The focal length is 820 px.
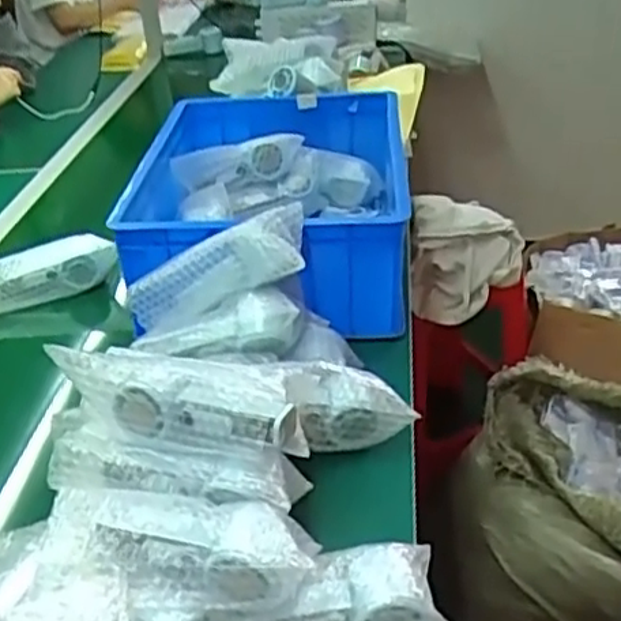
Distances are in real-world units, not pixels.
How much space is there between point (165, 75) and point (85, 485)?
169.7 centimetres

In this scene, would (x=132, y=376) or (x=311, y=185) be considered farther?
(x=311, y=185)

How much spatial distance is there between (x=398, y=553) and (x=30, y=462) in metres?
0.379

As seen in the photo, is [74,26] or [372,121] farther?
[74,26]

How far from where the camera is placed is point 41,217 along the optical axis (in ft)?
6.344

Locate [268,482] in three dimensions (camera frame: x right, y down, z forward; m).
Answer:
(-0.033, 0.135, 0.640)

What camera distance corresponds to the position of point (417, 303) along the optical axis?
1475 millimetres

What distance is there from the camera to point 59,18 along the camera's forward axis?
2.333 meters

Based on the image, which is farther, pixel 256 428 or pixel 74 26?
pixel 74 26

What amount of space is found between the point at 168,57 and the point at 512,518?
151.3 centimetres

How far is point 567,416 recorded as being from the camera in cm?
135.5

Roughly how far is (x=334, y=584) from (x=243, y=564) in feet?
0.254

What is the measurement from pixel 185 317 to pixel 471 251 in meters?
0.679

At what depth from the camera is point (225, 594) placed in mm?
597

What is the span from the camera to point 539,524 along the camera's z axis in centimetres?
118.2

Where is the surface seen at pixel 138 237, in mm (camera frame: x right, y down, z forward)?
(-196, -83, 929)

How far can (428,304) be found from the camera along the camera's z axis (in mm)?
1471

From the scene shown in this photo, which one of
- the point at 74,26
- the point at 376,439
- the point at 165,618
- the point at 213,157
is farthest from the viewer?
the point at 74,26

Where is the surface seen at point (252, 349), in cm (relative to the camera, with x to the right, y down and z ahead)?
(-6.0, 4.1, 85.4)

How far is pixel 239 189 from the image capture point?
118.7cm

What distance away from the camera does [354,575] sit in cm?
61.7

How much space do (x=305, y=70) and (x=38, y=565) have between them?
3.204 ft

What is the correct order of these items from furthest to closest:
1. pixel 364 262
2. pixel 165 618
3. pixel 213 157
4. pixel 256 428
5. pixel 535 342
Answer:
pixel 535 342 > pixel 213 157 > pixel 364 262 > pixel 256 428 > pixel 165 618
